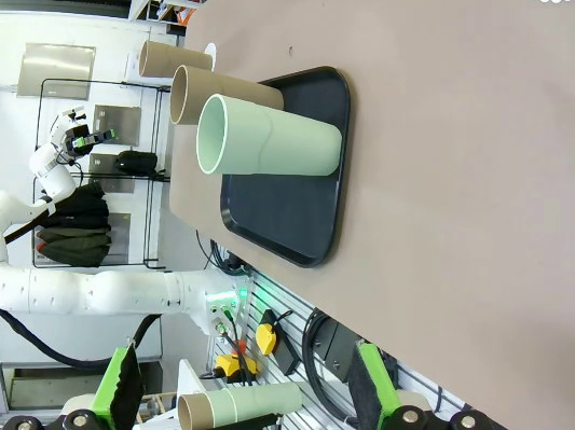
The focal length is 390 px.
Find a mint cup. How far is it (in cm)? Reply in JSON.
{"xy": [246, 138], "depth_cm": 38.3}
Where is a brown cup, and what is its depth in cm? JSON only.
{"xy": [195, 84], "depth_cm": 49.4}
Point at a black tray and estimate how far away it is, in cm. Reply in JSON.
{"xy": [287, 213], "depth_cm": 56.5}
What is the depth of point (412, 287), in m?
0.360
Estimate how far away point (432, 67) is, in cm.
32.3
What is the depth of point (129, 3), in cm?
382.7
